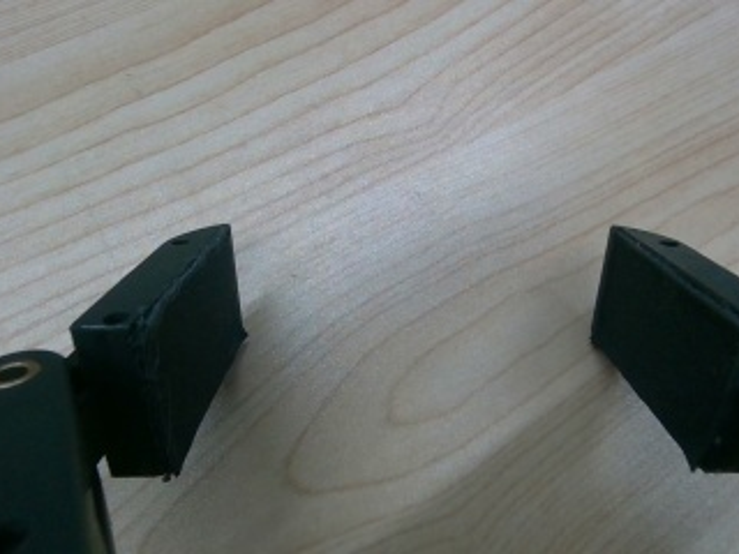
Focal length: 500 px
camera depth of pixel (465, 414) = 4 inches
pixel (610, 75) or pixel (257, 322) nearer camera = Pixel (257, 322)
pixel (439, 352) camera distance = 4 inches
straight-line distance pixel (610, 75) to pixel (439, 352) = 4 inches
distance pixel (617, 171) to pixel (257, 322) = 4 inches
pixel (453, 56) distance from lens = 5 inches
distance between pixel (453, 56) and pixel (310, 506) = 5 inches
